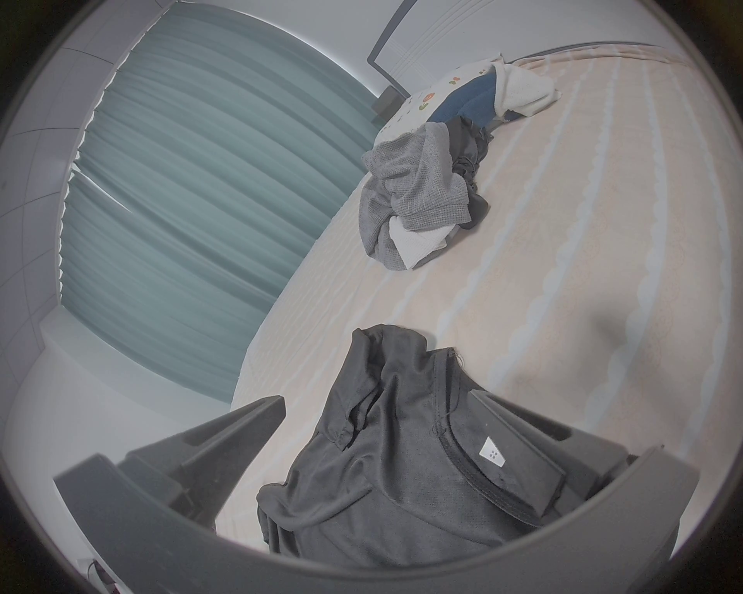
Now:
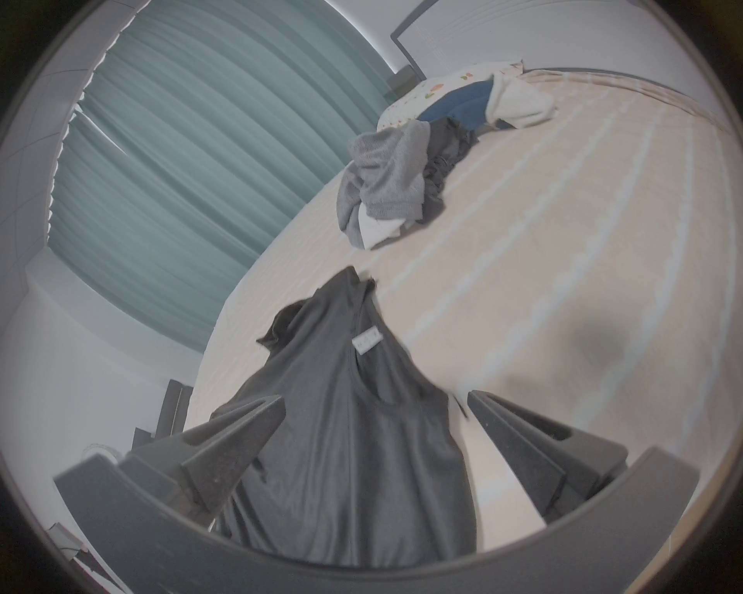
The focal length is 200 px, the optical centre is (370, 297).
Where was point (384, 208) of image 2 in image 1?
[428, 216]
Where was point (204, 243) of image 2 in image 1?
[219, 293]
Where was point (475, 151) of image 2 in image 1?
[493, 147]
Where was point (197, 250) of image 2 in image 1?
[212, 300]
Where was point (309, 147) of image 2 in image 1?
[309, 183]
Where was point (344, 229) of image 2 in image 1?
[372, 252]
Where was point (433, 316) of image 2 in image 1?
[529, 331]
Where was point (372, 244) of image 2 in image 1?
[415, 262]
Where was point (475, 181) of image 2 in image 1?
[510, 173]
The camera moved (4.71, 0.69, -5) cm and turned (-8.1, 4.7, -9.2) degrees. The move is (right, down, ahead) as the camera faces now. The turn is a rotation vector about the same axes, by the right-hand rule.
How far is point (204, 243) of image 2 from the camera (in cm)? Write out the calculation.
Match in image 1: (219, 293)
Lens distortion: too large to triangulate
Depth: about 129.6 cm
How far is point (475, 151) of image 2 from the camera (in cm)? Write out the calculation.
Match in image 1: (493, 147)
Lens distortion: too large to triangulate
Depth: about 30.4 cm
